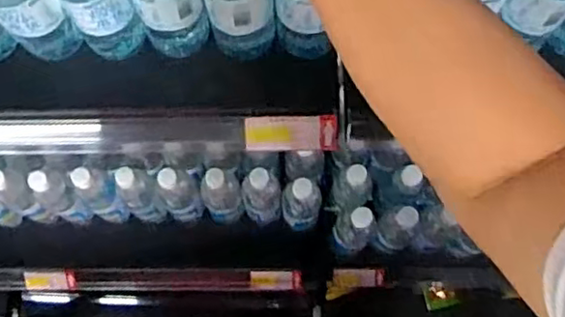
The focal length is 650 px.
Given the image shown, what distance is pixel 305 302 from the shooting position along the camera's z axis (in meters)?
1.372

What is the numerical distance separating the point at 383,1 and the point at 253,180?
73.0cm

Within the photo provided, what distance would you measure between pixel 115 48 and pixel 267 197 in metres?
0.437

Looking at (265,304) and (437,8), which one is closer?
(437,8)

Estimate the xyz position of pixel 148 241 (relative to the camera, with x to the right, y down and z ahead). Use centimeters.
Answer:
(-28.7, 17.7, 137.8)

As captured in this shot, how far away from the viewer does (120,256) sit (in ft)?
4.569

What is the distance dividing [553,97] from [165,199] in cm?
82.0

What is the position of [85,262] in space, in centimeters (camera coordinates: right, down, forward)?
(-42.5, 22.4, 138.8)

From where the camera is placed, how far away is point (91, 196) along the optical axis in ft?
3.330

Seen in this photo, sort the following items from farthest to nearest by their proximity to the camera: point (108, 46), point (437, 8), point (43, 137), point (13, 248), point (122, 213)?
point (13, 248)
point (122, 213)
point (43, 137)
point (108, 46)
point (437, 8)

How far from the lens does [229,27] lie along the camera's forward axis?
22.96 inches

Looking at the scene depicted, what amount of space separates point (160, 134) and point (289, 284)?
36.0 cm

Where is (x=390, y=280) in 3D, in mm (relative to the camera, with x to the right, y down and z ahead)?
(184, 209, 1115)

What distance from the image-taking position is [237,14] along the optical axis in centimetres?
57.0

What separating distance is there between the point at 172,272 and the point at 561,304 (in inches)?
46.25

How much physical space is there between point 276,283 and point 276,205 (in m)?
0.138

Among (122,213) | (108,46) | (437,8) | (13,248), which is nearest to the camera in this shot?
(437,8)

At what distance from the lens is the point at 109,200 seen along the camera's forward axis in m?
1.040

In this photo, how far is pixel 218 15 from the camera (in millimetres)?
572

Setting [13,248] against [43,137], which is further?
[13,248]

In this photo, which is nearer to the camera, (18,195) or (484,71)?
(484,71)

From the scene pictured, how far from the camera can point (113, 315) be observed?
1.447m

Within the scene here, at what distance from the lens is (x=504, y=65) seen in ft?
1.005
